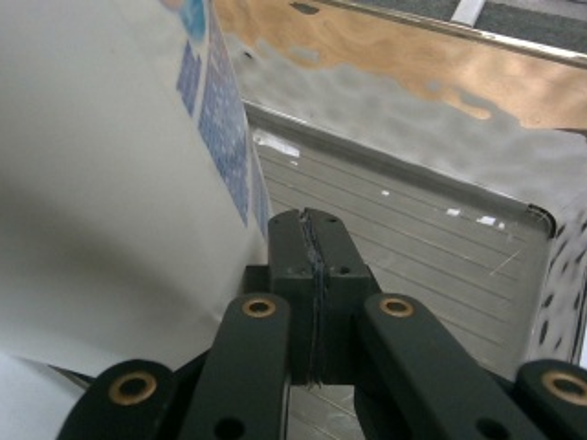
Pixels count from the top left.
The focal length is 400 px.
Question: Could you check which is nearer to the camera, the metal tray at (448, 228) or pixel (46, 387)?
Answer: pixel (46, 387)

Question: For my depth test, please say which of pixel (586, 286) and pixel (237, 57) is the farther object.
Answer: pixel (237, 57)

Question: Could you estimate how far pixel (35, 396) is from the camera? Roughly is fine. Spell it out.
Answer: one hundred fifty-five millimetres

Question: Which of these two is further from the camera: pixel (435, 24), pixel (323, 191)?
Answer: pixel (323, 191)

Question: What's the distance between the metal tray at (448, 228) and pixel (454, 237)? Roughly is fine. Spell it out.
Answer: five millimetres

